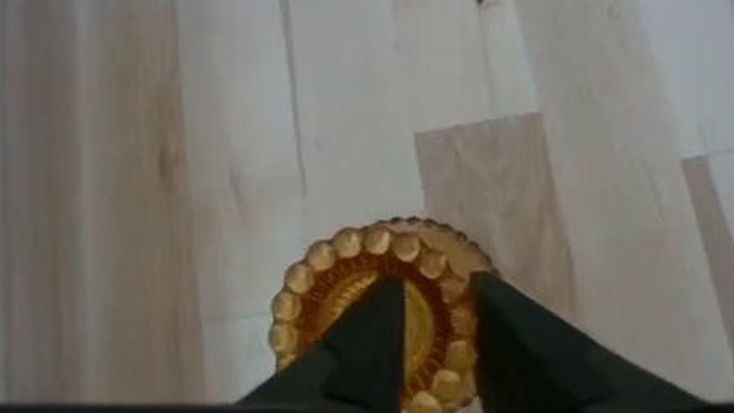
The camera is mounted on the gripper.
Could you work out the distance between the spot at (394, 40) and the spot at (733, 371)? (Unit: centimetres) Round it.

Straight line: 15 centimetres.

how far away is the spot at (260, 277) from the spot at (641, 119)
(Unit: centimetres) Round it.

~14 centimetres

Which is nearer in depth, the spot at (733, 371) or the spot at (221, 84)?

The closer one is the spot at (733, 371).

Less than 30 centimetres from the camera: is that where the spot at (641, 119) is? (Y/N)

Y

Check whether the distance from the camera to the spot at (74, 367) exceeds 11 centimetres. (Y/N)

Y

the spot at (394, 40) further than 30 centimetres from cam
(Y/N)

N

What's the camera depth reading for the spot at (260, 277)? (Unit: centimetres) Round it.

18 centimetres, roughly.

please estimate depth for the spot at (124, 150)
(Unit: centimetres) Round it.

It's about 20 centimetres away.

